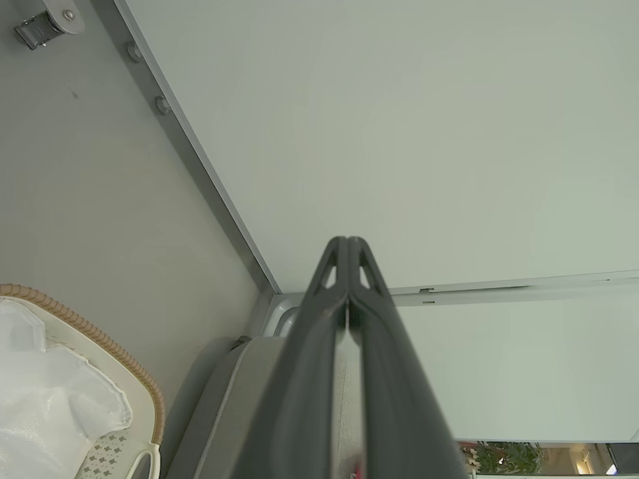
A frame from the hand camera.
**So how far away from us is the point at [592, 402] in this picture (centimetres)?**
That's 92.3 centimetres.

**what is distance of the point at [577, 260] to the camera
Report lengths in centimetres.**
That's 68.3 centimetres.

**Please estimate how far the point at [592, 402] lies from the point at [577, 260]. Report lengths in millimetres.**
About 601 millimetres.

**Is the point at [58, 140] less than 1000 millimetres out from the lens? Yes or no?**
Yes.

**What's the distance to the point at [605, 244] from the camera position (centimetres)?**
Looks like 64.8 centimetres.

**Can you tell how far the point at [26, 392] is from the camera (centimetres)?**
About 35.8 centimetres.

